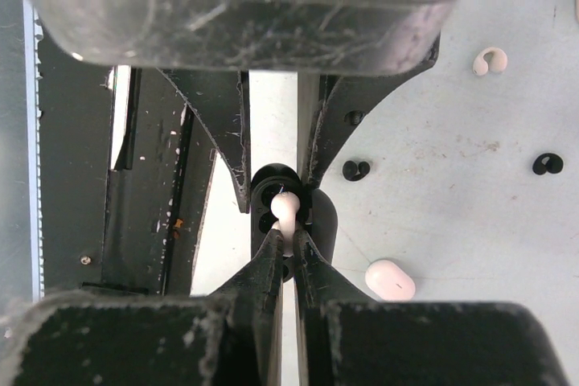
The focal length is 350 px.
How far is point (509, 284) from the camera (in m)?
0.43
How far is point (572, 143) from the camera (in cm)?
35.6
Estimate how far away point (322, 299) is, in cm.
7.6
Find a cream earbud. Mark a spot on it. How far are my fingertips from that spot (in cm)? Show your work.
Where the fingertips would meet: pixel (288, 235), depth ~ 14.9 cm
Cream earbud: pixel (482, 66), depth ~ 30.6 cm
Ahead = object depth - fingertip depth = 30.6 - 14.9 = 15.7 cm
Right of the fingertips ~ 17.2 cm
Down from the fingertips ~ -13.1 cm
Total distance = sqrt(ahead**2 + right**2 + down**2) = sqrt(15.7**2 + 17.2**2 + (-13.1)**2) = 26.7 cm
